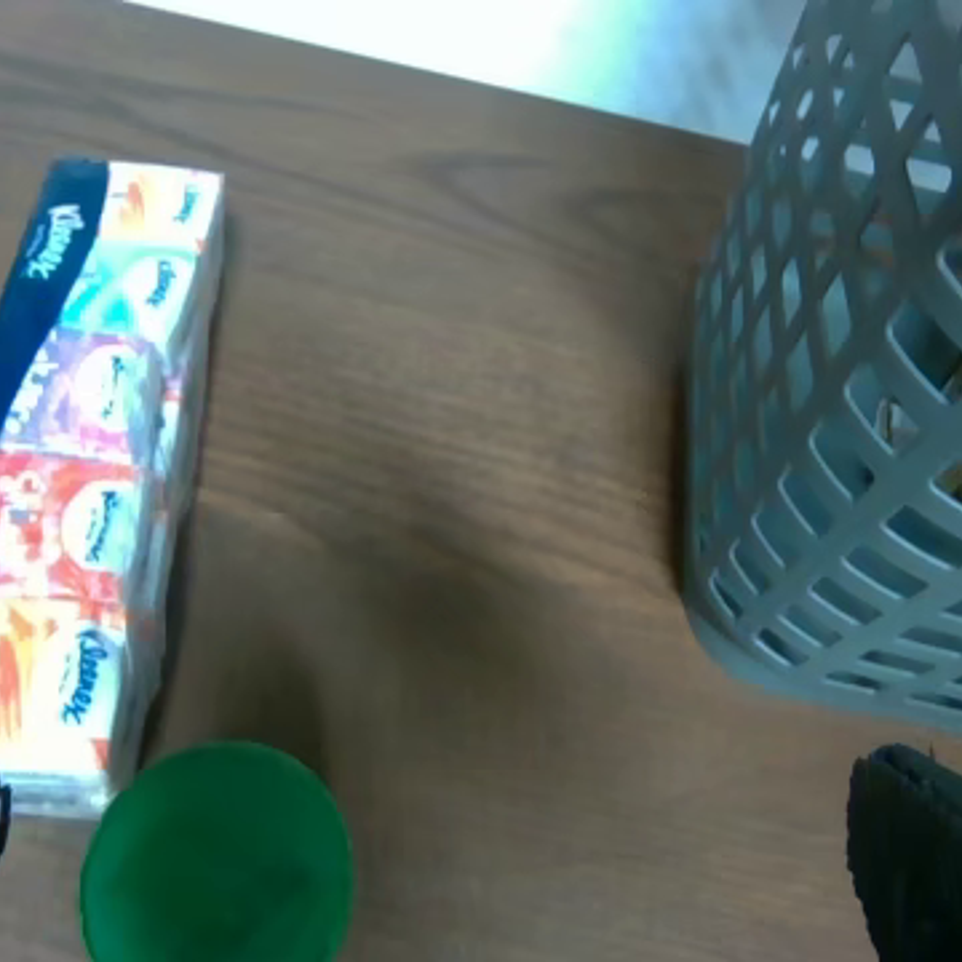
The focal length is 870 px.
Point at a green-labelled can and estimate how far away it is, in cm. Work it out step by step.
Position in the image: (217, 864)
Edges: (89, 852), (348, 852)
Size in the image = 348 - 89 = 259 px
Physical size ~ 6.2 cm
Depth = focal length * physical size / size in the image = 870 * 6.2 / 259 = 20.8 cm
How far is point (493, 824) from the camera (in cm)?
30.6
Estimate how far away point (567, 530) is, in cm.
37.8
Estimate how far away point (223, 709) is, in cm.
31.4
